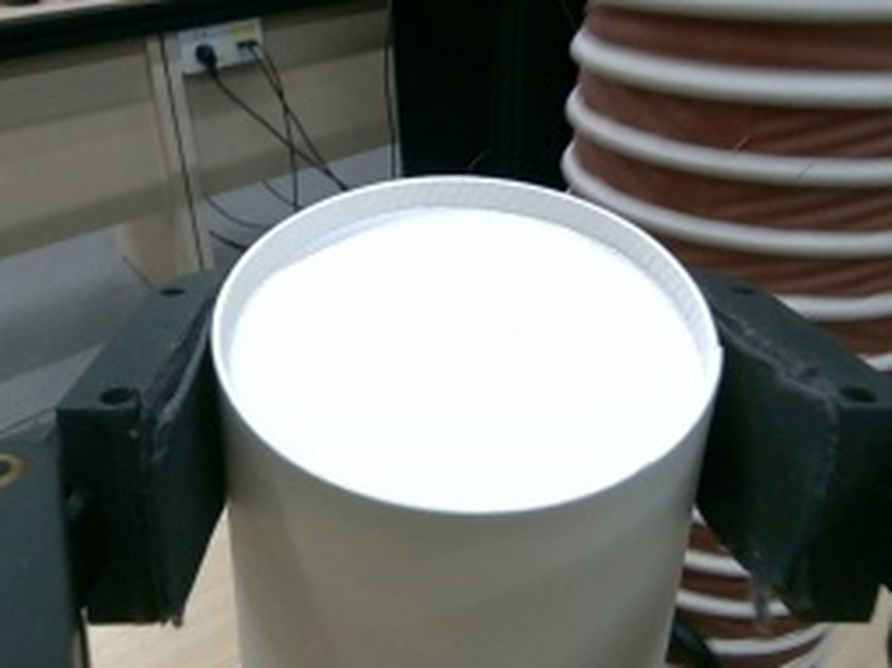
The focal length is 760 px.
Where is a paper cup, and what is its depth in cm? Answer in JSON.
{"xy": [466, 361], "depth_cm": 8.4}
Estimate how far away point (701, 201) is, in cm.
14.5
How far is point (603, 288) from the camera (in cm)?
9.3
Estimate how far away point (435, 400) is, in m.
0.080
